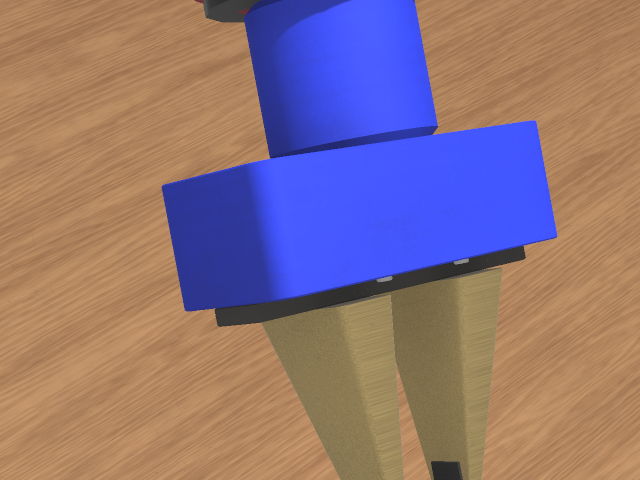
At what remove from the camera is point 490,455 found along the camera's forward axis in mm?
1639

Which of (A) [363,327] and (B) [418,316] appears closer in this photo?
(A) [363,327]

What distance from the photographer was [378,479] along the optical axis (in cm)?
44.0

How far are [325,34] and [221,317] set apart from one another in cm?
9.3

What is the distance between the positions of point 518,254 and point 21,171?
1.344m

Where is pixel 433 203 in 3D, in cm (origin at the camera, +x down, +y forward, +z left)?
(-1.1, 44.0, -3.6)

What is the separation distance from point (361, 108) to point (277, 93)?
28 mm

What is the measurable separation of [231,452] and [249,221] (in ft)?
3.894

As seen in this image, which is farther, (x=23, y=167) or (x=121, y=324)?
(x=23, y=167)

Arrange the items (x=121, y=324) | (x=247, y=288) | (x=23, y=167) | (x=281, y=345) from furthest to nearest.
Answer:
(x=23, y=167) > (x=121, y=324) > (x=281, y=345) > (x=247, y=288)

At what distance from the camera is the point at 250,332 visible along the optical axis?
1.675 m

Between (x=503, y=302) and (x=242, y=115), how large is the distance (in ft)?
1.422

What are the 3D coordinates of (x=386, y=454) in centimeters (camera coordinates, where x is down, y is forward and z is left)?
(6.7, 43.8, -2.1)

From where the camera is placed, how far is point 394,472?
440 millimetres

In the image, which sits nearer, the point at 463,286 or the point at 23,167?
the point at 463,286

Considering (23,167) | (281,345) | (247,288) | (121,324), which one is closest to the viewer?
(247,288)

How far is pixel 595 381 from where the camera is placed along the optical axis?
1.742 metres

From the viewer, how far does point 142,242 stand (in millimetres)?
1724

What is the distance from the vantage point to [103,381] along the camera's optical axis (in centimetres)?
158.8

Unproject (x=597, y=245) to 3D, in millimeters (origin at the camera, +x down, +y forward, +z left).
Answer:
(7, 1888, -374)

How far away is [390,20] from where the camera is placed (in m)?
0.438

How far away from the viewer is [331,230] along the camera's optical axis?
0.413 meters

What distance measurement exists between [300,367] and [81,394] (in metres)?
1.162
